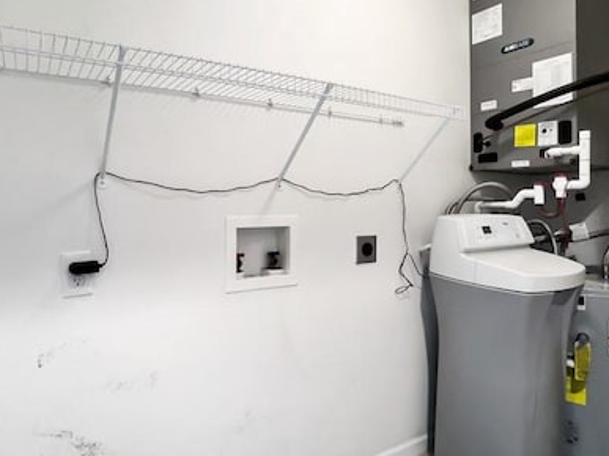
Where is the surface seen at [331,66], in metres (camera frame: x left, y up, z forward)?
(-0.10, 0.68, 1.67)

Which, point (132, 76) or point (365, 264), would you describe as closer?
point (132, 76)

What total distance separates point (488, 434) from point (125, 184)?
1683 millimetres

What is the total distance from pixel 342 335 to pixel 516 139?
1.28 metres

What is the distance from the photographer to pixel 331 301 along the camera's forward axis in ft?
5.64

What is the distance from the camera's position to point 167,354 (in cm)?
131

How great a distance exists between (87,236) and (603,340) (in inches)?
81.9

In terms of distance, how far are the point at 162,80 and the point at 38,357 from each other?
36.1 inches

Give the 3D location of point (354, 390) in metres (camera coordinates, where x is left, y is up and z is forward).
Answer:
(-0.21, -0.72, 1.81)

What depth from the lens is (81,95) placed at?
1118 millimetres

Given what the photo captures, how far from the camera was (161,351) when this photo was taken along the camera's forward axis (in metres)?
1.29

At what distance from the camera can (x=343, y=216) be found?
1.74m

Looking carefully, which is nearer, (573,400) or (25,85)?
(25,85)

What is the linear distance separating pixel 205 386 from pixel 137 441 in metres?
0.26

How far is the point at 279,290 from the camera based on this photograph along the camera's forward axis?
1.56 m

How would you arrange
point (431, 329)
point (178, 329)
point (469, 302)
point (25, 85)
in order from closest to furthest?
point (25, 85) → point (178, 329) → point (469, 302) → point (431, 329)

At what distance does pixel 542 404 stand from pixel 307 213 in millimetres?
1148

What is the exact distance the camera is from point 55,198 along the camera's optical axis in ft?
3.59

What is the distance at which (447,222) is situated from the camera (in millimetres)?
1798

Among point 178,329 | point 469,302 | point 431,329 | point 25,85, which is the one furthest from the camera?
point 431,329

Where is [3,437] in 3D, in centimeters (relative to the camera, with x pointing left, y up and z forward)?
(84, -58, 104)

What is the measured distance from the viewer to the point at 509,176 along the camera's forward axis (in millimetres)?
2433
